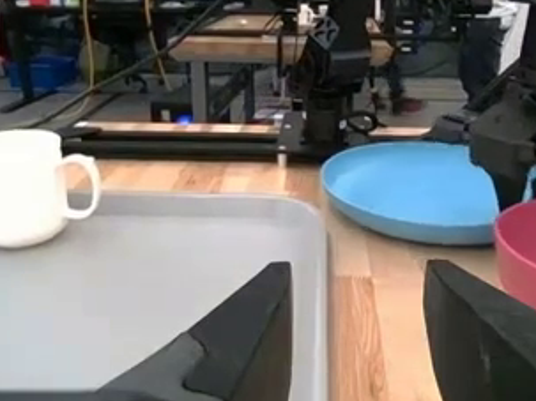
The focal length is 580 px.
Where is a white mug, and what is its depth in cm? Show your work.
Position in the image: (11, 163)
Opposite edges: (20, 130), (43, 240)
Apparent span = √((43 − 20)² + (240 − 130)²) = 112 px
Actual span ≈ 11.1 cm
Distance from the camera = focal length × actual span ÷ apparent span = 580 × 11.1 ÷ 112 = 57.5 cm
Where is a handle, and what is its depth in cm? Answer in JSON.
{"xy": [78, 214], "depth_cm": 59.5}
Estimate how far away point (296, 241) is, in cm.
58.1
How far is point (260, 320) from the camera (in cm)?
7.9
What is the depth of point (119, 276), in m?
0.51
